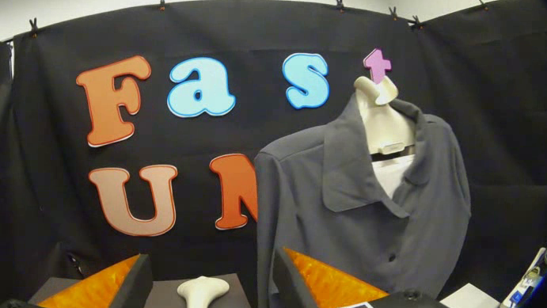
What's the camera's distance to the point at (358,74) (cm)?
Depth: 110.5 centimeters.
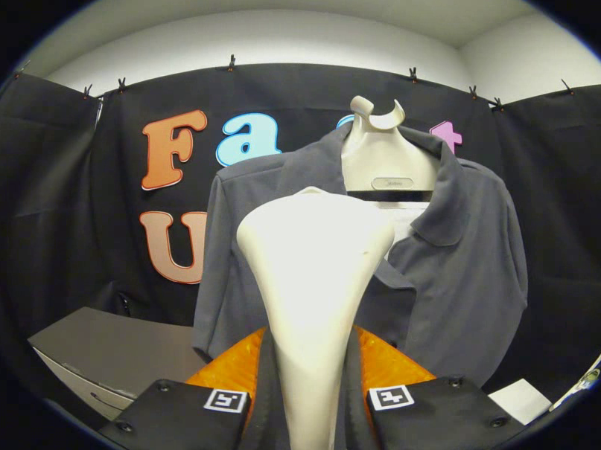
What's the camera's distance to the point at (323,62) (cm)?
Depth: 91.2 centimeters.
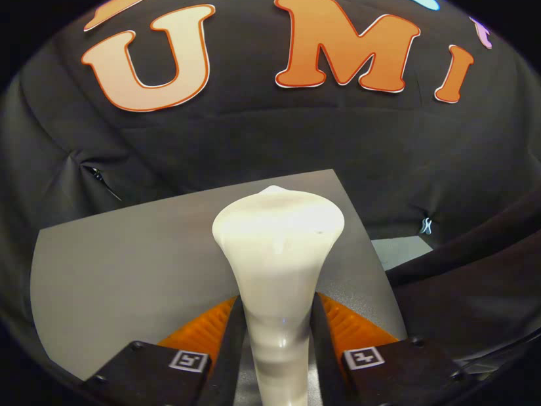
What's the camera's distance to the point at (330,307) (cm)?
Depth: 12.0 centimeters.
